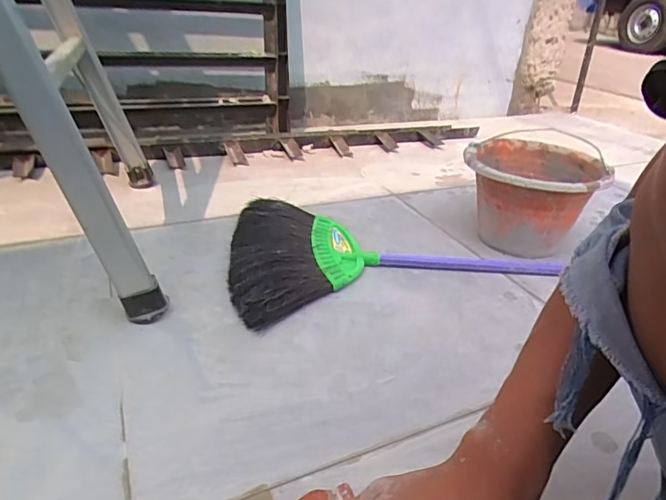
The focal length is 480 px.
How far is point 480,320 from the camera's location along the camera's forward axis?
0.69m

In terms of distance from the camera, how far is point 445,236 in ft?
3.02

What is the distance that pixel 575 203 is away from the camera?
0.78m

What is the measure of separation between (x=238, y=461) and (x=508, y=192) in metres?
0.58

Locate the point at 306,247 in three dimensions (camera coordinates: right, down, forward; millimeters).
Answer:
(-43, -4, 811)

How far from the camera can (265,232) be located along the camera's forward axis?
81.9cm

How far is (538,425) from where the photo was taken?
12.01 inches

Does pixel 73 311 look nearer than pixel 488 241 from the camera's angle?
Yes

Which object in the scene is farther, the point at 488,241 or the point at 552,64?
the point at 552,64

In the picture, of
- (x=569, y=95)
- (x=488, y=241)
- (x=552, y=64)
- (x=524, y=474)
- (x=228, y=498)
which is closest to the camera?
(x=524, y=474)

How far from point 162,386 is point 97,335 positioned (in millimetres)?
138

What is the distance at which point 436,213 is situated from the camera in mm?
1023

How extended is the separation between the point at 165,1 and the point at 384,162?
0.64m

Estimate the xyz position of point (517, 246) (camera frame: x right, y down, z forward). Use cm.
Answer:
(33.3, -0.7, 85.8)

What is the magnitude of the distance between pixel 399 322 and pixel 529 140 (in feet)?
1.70

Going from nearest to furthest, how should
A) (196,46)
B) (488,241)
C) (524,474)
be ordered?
(524,474)
(488,241)
(196,46)

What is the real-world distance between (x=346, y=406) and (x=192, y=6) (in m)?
1.01

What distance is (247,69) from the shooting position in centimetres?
129.8

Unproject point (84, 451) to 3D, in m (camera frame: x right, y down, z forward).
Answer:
(-0.240, 0.195, 0.480)

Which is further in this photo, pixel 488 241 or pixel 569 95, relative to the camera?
pixel 569 95

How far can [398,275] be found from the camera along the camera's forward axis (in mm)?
794

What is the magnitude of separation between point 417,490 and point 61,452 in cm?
37.1

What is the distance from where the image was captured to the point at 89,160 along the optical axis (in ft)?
1.83
